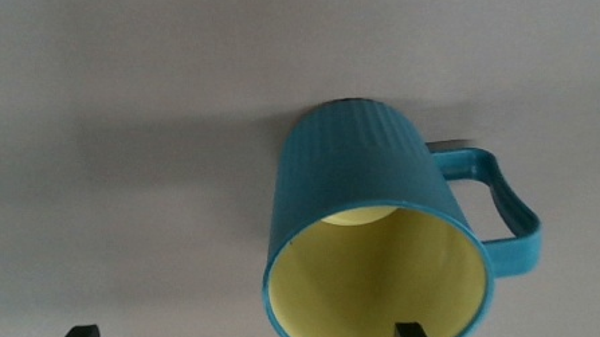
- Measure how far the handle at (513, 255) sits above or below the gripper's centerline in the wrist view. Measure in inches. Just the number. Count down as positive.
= -0.6
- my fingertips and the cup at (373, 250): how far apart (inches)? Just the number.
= 4.5
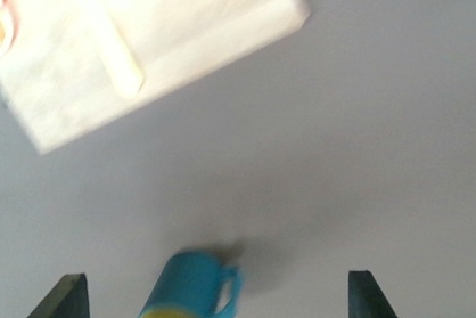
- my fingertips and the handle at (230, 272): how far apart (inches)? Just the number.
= 15.1
